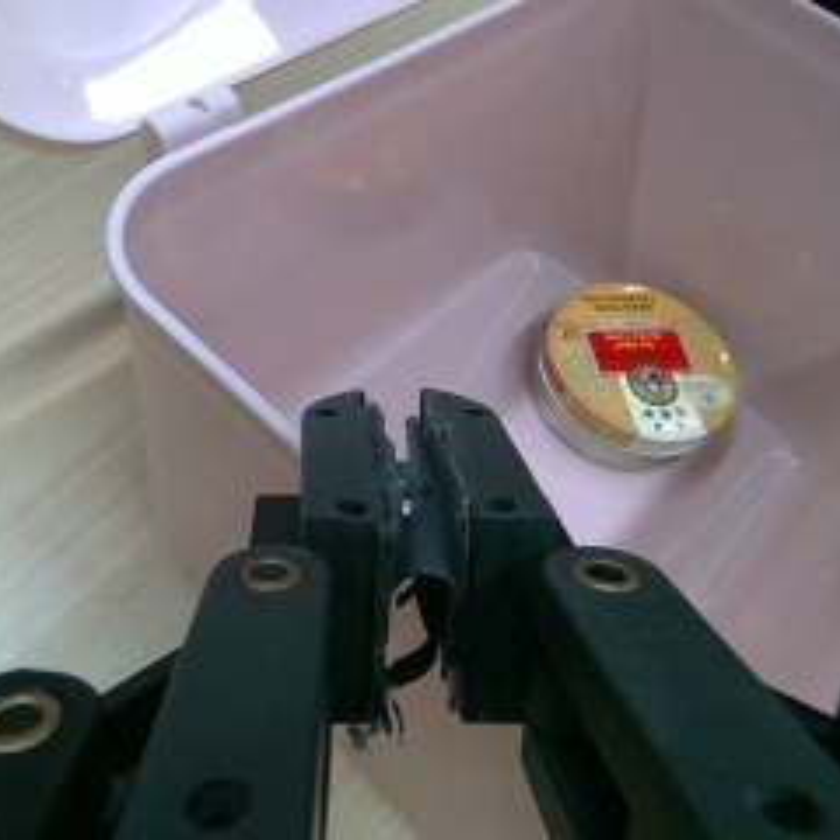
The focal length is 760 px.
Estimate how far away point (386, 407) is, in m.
0.273
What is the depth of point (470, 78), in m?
0.216
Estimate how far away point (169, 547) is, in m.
0.220
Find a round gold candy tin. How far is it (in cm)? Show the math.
Location: (635, 372)
Edges: (561, 306), (697, 442)
Apparent size = √((697 − 561)² + (442 − 306)²) = 192 px
Real size ≈ 6.7 cm
Distance = focal length × real size ÷ apparent size = 760 × 6.7 ÷ 192 = 26.5 cm
